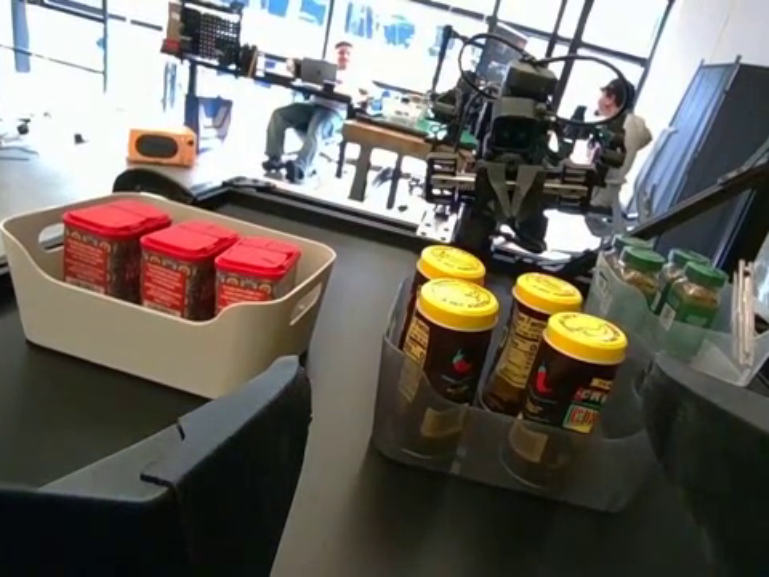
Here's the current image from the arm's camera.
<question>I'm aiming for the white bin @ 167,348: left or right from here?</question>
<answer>Left.</answer>
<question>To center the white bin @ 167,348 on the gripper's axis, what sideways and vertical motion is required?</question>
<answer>Left: 19.1 centimetres, then down: 10.2 centimetres.</answer>
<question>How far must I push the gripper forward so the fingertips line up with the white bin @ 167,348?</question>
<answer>Approximately 22.5 centimetres.</answer>
